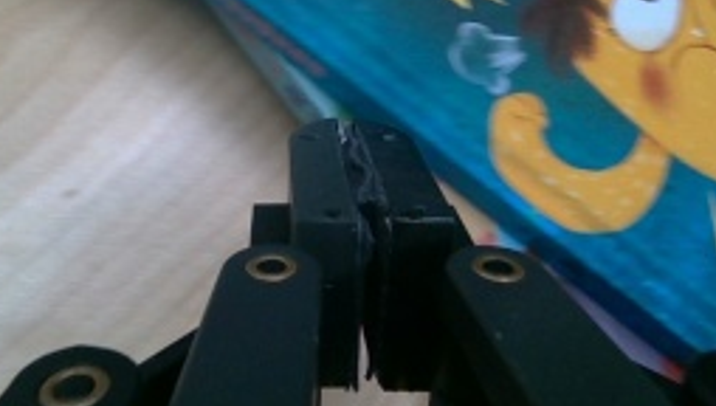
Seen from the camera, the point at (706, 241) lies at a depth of 14 cm.
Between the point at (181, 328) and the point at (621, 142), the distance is 10 cm.
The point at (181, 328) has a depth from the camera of 12 cm.
